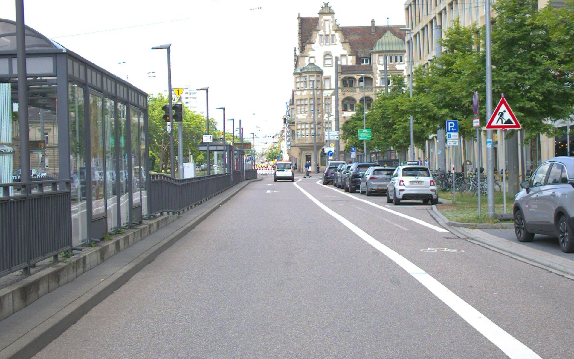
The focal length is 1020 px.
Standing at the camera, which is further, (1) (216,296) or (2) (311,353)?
(1) (216,296)

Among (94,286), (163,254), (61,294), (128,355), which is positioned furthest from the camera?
(163,254)

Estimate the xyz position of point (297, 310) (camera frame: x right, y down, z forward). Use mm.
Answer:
(131, 1401, 10724)

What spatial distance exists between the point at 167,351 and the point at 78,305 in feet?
7.12

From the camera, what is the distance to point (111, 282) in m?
12.2

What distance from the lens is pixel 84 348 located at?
27.9ft

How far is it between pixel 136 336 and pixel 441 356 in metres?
2.68

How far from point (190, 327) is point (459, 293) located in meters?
4.12

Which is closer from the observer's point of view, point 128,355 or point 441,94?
point 128,355

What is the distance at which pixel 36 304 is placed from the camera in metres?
9.95

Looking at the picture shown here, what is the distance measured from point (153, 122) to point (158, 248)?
457 centimetres

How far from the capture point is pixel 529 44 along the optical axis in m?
35.0

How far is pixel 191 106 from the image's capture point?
3119 cm

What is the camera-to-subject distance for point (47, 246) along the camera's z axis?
1114cm

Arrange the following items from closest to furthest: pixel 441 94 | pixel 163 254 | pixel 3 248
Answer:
1. pixel 3 248
2. pixel 163 254
3. pixel 441 94

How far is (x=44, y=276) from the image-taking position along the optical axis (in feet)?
35.3

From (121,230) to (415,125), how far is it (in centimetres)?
4447

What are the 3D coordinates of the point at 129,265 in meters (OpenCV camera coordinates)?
(-2.16, 1.22, 14.16)

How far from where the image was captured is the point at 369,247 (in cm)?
1907

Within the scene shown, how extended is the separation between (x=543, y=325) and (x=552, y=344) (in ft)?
3.62

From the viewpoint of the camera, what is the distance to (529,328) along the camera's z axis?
9722mm

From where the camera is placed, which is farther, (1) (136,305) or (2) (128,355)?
(1) (136,305)

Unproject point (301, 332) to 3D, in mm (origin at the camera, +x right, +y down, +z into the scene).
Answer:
(150, 1414, 9307)
